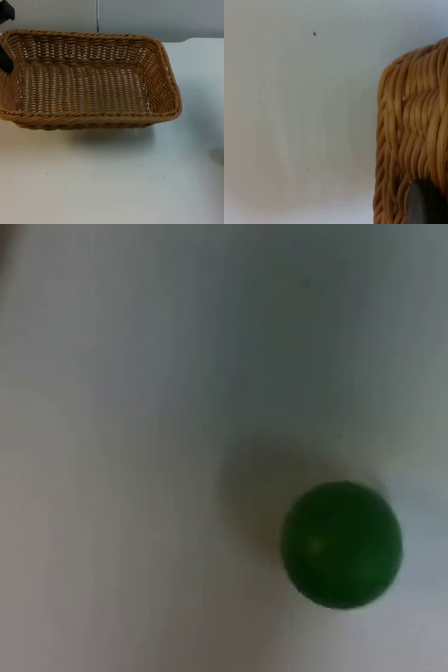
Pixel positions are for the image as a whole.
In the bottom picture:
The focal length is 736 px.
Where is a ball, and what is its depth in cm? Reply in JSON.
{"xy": [340, 542], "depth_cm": 24.5}
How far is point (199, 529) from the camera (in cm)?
28.2
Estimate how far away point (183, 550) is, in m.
0.282
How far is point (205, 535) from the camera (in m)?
0.282
